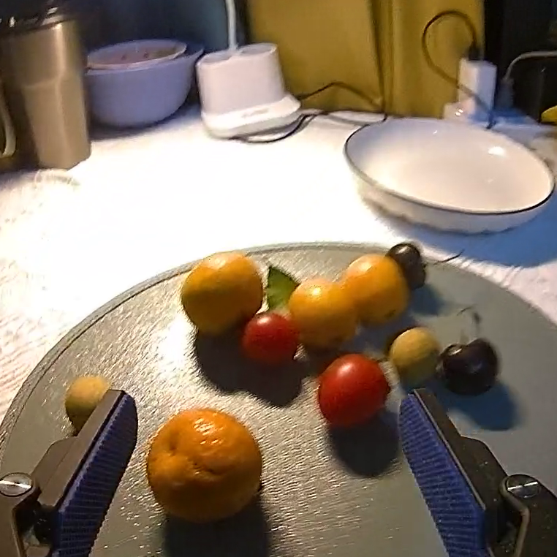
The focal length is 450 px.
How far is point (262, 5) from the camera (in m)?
0.441
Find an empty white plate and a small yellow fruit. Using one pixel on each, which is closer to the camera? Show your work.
Empty white plate: pixel (449, 172), depth ≈ 36.6 cm
Small yellow fruit: pixel (413, 353), depth ≈ 19.6 cm
Depths: 19.6 < 36.6
Closer: small yellow fruit
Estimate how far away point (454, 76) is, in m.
0.436
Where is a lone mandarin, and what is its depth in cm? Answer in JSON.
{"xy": [205, 463], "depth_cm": 13.9}
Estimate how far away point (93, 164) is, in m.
0.415
